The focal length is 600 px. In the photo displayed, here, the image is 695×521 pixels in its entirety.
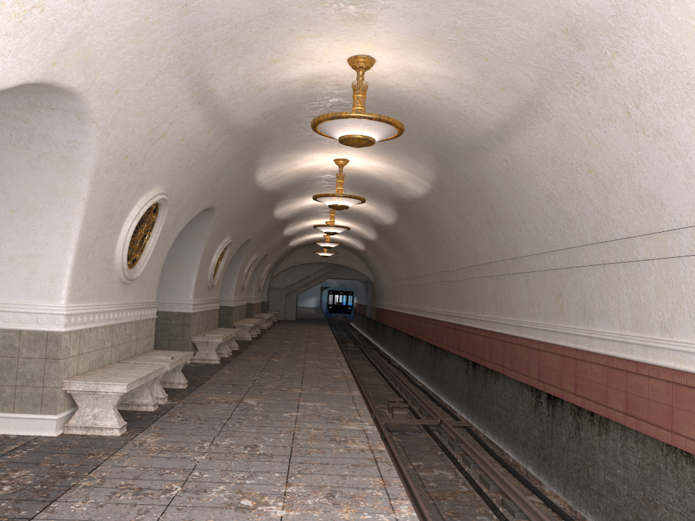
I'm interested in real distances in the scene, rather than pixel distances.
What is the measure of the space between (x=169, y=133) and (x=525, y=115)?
3779mm

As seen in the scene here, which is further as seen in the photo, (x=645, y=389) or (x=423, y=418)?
(x=423, y=418)

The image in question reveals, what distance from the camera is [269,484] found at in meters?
4.56

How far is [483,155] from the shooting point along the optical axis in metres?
8.03

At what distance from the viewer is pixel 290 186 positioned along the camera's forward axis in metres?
13.2

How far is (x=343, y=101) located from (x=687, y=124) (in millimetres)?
4437

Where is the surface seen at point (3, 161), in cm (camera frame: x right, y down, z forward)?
(-305, -88, 534)

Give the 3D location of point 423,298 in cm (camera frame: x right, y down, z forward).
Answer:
(224, 110, 1762)

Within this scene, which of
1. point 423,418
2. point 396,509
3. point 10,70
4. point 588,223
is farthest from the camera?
point 423,418

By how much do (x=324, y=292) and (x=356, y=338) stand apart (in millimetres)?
19288

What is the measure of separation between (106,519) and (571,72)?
4.89 meters

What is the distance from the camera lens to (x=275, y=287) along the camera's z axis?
1226 inches

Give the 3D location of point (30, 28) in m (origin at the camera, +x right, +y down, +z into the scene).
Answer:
(-1.87, -1.38, 3.56)

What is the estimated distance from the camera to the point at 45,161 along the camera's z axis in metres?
5.33

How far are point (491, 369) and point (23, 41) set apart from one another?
9423 millimetres

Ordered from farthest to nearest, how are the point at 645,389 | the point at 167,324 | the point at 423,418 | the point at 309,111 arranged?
the point at 423,418 > the point at 167,324 > the point at 309,111 > the point at 645,389

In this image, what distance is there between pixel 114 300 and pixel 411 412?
8459 millimetres

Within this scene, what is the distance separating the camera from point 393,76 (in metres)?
6.89

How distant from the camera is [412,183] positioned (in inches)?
454

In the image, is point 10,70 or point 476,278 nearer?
point 10,70

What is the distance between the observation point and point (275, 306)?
31.8 metres

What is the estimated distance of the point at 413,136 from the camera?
8.91 meters

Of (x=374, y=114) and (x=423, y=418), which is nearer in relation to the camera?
(x=374, y=114)
